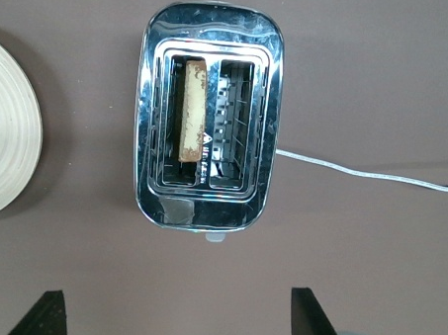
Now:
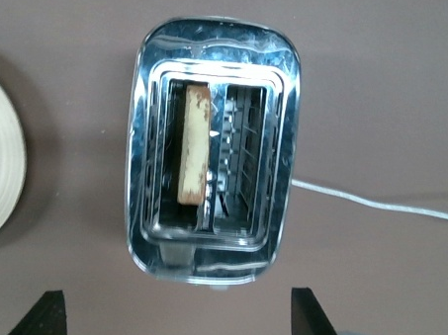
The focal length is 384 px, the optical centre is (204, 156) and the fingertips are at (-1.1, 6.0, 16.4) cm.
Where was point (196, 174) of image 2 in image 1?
[194, 134]
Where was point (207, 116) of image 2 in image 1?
[203, 84]
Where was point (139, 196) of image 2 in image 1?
[146, 155]
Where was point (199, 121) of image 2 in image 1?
[197, 88]
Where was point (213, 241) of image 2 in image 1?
[209, 194]
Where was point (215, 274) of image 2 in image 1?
[211, 223]
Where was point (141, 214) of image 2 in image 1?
[148, 171]
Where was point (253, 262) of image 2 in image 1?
[244, 213]
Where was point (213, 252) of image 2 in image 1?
[209, 204]
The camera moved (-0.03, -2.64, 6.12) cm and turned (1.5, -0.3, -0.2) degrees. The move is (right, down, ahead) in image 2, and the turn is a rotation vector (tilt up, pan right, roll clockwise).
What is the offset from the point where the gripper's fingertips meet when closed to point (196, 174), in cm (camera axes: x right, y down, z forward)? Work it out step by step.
Match in image 1: (194, 134)
Lens distortion: small
Without the rotation = (194, 134) rotated by (-1.5, 0.3, 0.2) degrees = (196, 144)
Disparity in y = 144 − 174 = -30 px
Pixels from centre = 144 − 156 = -12 px
Depth = (focal length × move down − pixels from centre × move ahead) / disparity = (384 × (-2.64) − (-12) × 6.12) / (-30) = (-1013.76 − (-73.44)) / (-30) = -940.32 / (-30) = 31.3 cm
Right of the camera = (x − centre x) × depth / focal length = (196 − 204) × 31.3 / 384 = -0.7 cm
Down from the camera = (y − centre y) × depth / focal length = (174 − 156) × 31.3 / 384 = 1.5 cm
From the fingertips = (right, down, depth) − fingertips = (-0.7, 1.5, 31.3) − (-1.1, 6.0, 16.4) = (0.4, -4.5, 14.9) cm
Is that point where the fingertips would close? no
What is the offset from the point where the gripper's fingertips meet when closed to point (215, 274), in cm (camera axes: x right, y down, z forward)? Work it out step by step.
Match in image 1: (211, 223)
Lens distortion: small
Without the rotation = (211, 223) rotated by (-1.5, 0.3, 0.2) degrees = (213, 233)
Disparity in y = 233 − 274 = -41 px
Pixels from centre = 233 − 156 = 77 px
Depth = (focal length × move down − pixels from centre × move ahead) / disparity = (384 × (-2.64) − 77 × 6.12) / (-41) = (-1013.76 − 471.24) / (-41) = -1485 / (-41) = 36.2 cm
Right of the camera = (x − centre x) × depth / focal length = (215 − 204) × 36.2 / 384 = 1.0 cm
Down from the camera = (y − centre y) × depth / focal length = (274 − 156) × 36.2 / 384 = 11.1 cm
From the fingertips = (right, down, depth) − fingertips = (1.0, 11.1, 36.2) − (-1.1, 6.0, 16.4) = (2.1, 5.1, 19.8) cm
Is that point where the fingertips would close? no
